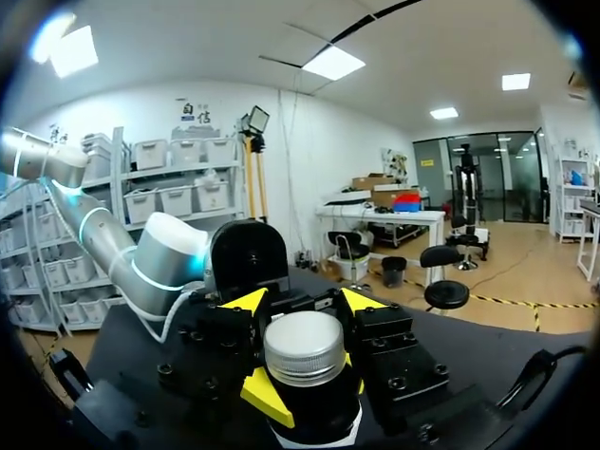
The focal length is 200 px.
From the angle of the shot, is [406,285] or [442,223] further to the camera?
[406,285]

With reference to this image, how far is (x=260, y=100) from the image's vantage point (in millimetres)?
2144

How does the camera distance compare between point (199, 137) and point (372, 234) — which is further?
point (372, 234)

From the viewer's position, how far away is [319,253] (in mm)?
2854

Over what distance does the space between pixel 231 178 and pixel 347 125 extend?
2.19 meters

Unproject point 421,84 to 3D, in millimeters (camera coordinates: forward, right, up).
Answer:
(1974, 1763, 2058)

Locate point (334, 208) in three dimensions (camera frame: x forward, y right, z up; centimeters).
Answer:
(224.6, 39.3, 18.9)

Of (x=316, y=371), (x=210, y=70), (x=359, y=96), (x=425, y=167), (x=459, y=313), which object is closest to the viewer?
(x=316, y=371)

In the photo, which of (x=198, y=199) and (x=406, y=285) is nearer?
(x=198, y=199)

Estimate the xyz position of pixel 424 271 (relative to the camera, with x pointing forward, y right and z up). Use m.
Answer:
(1.918, 1.420, -0.540)

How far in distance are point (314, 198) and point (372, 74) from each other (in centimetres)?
193.7

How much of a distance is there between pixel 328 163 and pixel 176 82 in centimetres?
236.8

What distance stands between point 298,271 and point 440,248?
3.355ft

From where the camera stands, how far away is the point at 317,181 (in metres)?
2.73

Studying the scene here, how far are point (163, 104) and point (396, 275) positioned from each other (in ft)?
9.98

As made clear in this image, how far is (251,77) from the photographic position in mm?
1902

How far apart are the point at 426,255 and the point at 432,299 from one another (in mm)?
291

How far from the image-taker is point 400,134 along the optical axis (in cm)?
400.6

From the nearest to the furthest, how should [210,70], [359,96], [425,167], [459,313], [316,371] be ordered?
[316,371] < [459,313] < [210,70] < [359,96] < [425,167]

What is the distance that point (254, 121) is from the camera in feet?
4.91

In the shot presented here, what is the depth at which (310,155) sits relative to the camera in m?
2.63

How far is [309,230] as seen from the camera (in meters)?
2.72

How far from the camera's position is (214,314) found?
79 millimetres
